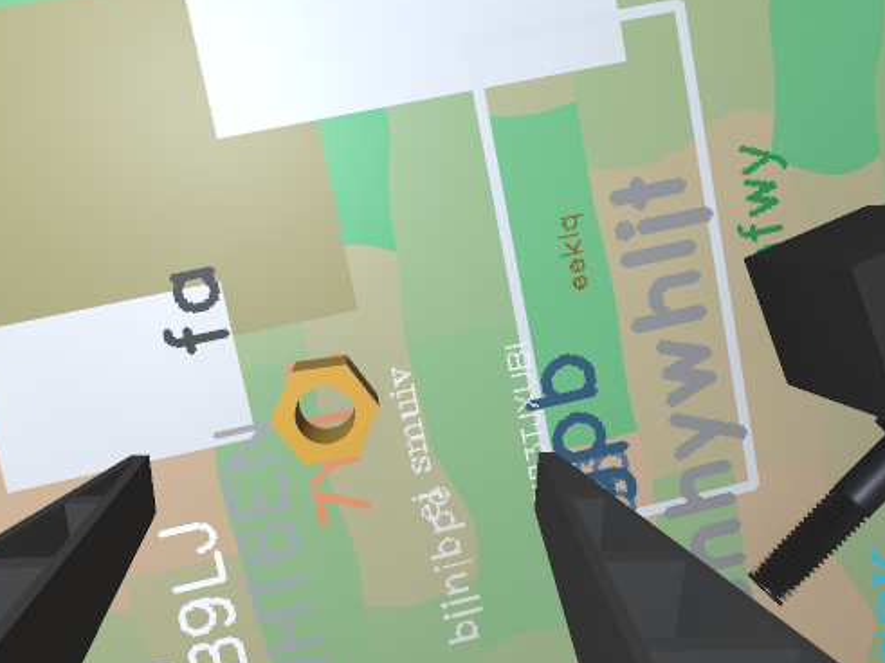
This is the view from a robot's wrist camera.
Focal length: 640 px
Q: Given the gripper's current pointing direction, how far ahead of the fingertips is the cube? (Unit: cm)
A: 3.3 cm
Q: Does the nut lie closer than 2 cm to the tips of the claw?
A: No
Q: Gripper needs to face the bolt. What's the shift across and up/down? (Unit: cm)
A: 14.6 cm to the right; 4.2 cm down
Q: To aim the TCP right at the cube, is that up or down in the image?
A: Up
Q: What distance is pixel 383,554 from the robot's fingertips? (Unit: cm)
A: 7.8 cm
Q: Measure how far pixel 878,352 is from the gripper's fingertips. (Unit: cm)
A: 13.1 cm
